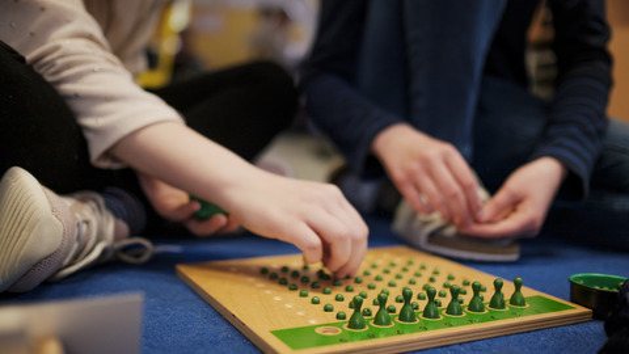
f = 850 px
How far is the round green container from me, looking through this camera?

The depth at the round green container is 33.7 inches.

